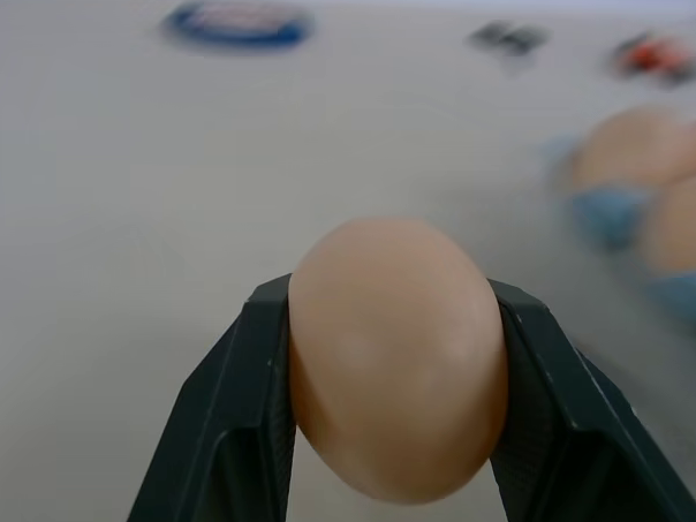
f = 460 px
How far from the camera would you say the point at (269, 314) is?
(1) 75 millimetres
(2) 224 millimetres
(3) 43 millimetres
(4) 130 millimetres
1

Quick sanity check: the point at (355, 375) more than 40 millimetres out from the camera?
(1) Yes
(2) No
1

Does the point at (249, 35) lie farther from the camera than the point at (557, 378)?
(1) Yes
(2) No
1

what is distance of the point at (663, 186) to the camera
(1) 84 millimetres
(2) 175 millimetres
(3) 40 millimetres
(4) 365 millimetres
2

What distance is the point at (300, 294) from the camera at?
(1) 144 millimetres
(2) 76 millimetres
2

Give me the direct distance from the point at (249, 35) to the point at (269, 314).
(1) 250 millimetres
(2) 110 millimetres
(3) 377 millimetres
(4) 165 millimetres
3

